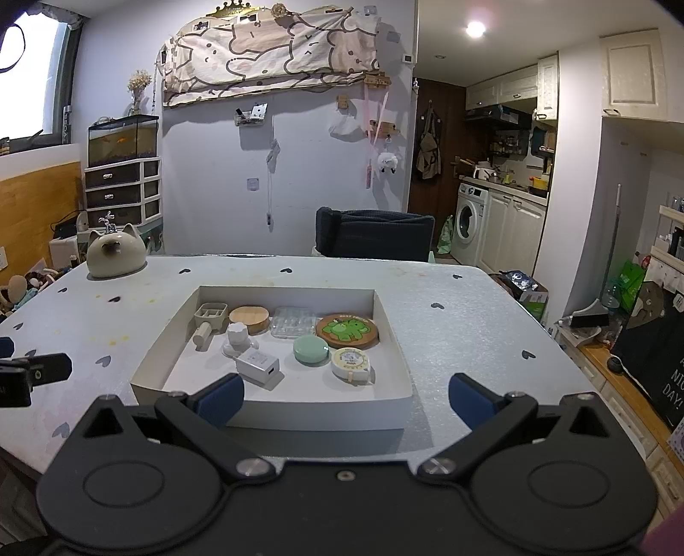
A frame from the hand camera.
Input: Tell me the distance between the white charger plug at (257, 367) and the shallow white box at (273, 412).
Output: 9.0 centimetres
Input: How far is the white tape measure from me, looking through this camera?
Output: 40.9 centimetres
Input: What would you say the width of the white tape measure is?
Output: 5.2 centimetres
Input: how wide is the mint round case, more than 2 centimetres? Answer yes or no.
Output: Yes
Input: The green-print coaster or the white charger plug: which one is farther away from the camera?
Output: The green-print coaster
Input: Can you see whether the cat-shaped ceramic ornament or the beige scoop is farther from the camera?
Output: The cat-shaped ceramic ornament
